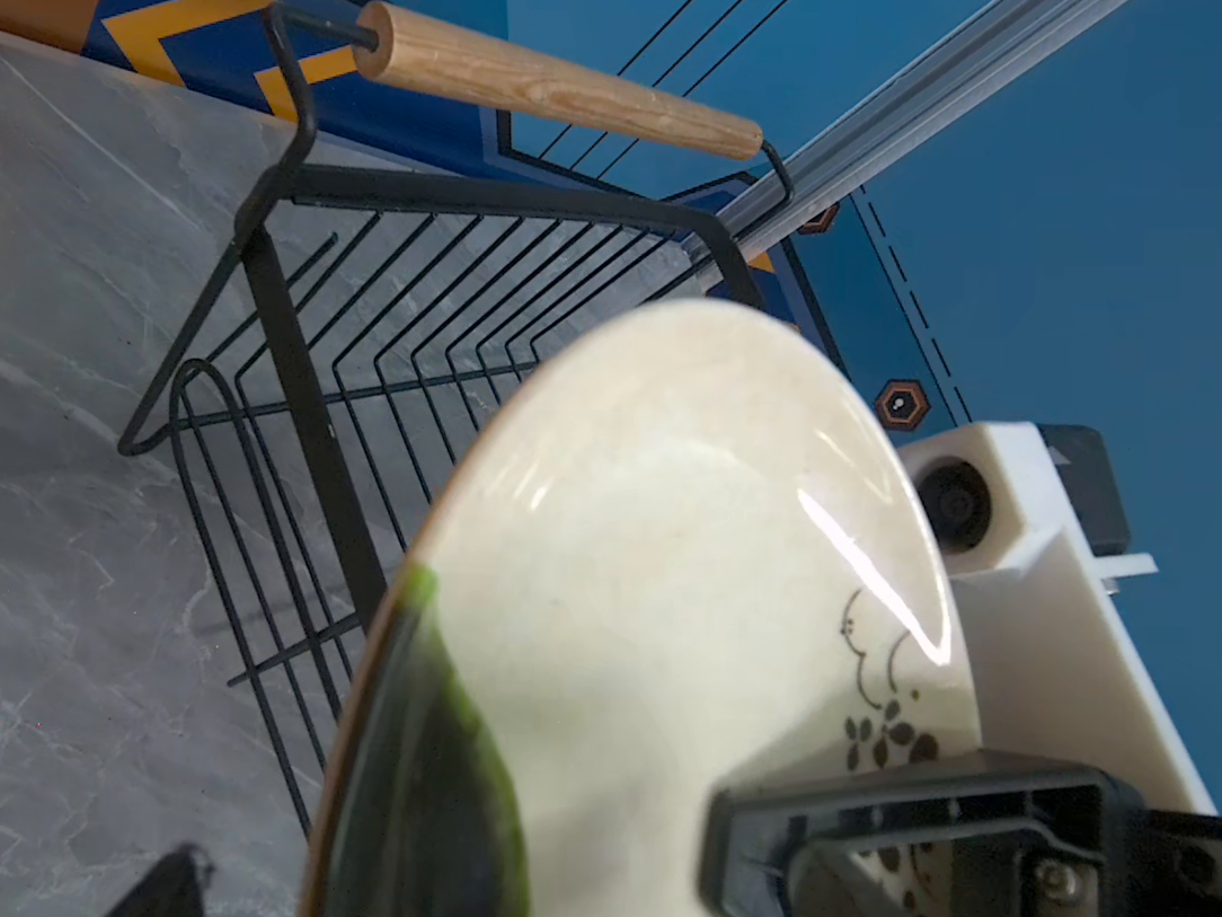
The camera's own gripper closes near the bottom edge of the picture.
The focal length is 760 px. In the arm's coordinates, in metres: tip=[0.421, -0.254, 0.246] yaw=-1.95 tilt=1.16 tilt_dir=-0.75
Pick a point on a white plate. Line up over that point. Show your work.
White plate: at (670, 616)
Going straight down, the gripper lands at: (490, 899)
Gap right in the picture ≈ 0.029 m
Gap up in the picture ≈ 0.040 m
Picture right, in the arm's axes = (cos(yaw), sin(yaw)) = (cos(-1.95), sin(-1.95)) = (-0.370, -0.929)
Picture up, in the arm's axes = (-sin(yaw), cos(yaw)) = (0.929, -0.370)
Move = gap right · picture right + gap up · picture up = 0.029 · (-0.370, -0.929) + 0.040 · (0.929, -0.370) = (0.026, -0.042) m
New position = tip + move = (0.421, -0.254) + (0.026, -0.042) = (0.447, -0.296) m
Distance to move = √(0.026² + (-0.042)²) = 0.049 m
Lined up already (within 0.02 m)? 0.049 ≥ 0.02, so no
